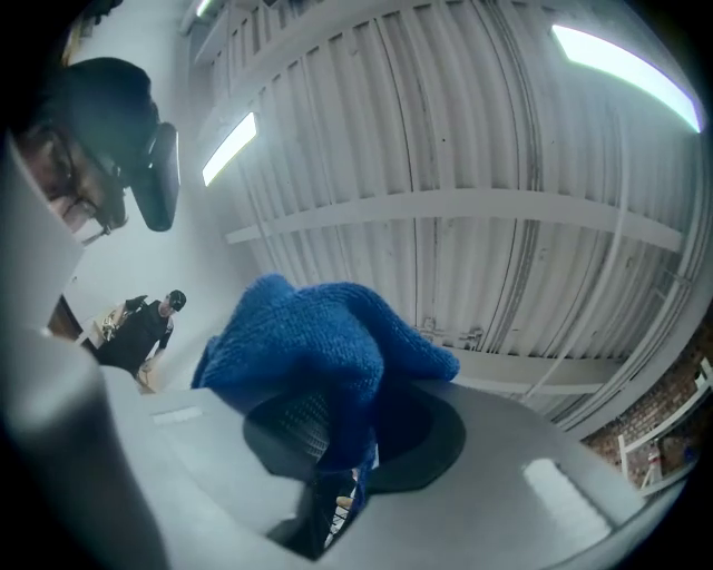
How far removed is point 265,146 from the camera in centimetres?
146.6

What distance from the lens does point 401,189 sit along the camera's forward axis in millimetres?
1185

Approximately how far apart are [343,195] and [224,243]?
2223mm

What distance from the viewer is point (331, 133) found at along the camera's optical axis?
3.777 ft

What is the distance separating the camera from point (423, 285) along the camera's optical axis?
1.513 meters

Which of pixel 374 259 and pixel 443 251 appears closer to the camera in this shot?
pixel 443 251

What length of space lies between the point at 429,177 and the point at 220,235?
296.1 cm

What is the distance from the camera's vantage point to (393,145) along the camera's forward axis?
1.030 metres

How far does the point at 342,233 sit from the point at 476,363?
1.949 metres

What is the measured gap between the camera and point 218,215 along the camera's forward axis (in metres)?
2.116

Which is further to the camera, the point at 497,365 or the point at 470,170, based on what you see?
the point at 497,365

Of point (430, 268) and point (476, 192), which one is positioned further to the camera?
point (430, 268)

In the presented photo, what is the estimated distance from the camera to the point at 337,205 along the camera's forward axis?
1203 mm

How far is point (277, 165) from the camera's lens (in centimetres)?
153.3

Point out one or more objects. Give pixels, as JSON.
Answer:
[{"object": "cloth", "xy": [312, 333]}]

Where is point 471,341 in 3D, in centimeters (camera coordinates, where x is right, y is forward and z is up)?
(119.0, 155.6, -62.1)

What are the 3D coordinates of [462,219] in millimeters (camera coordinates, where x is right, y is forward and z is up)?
(753, 1084, 464)

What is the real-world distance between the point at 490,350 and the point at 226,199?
165.65 inches
